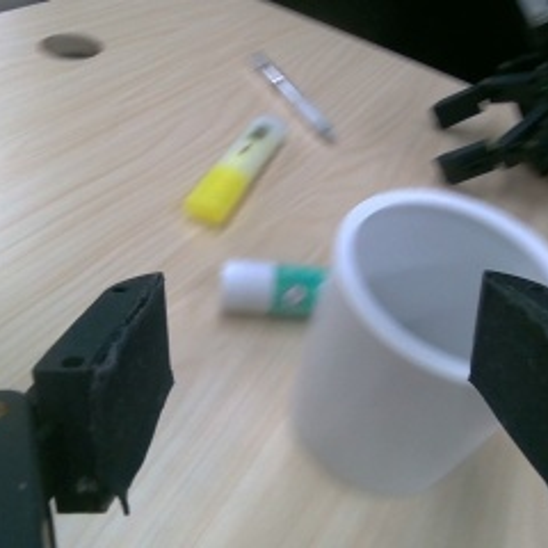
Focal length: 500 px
Out of the yellow highlighter and the cup, closest to the camera is the cup.
Side to side, the width of the yellow highlighter is about 2.5 centimetres.
